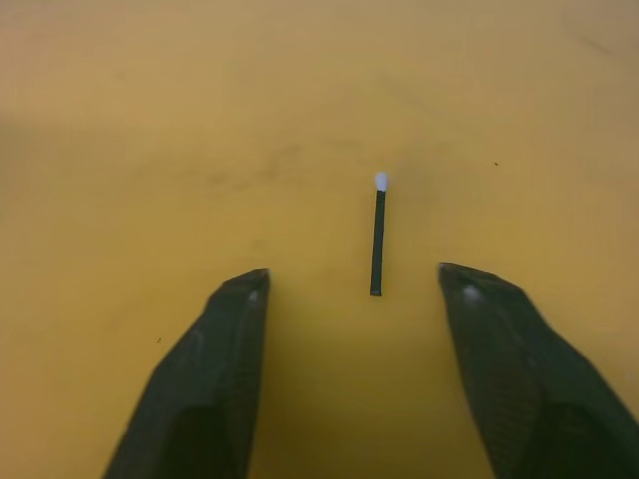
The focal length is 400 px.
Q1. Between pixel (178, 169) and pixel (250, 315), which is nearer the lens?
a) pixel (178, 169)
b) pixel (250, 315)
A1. b

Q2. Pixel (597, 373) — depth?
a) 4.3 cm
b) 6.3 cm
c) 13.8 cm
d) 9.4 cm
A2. b

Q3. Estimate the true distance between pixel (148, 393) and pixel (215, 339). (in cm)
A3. 1.3 cm

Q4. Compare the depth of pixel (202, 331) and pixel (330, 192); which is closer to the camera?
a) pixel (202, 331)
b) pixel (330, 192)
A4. a

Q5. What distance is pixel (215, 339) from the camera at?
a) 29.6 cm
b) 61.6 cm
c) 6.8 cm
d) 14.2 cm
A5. c

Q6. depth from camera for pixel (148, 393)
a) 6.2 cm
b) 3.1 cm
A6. a

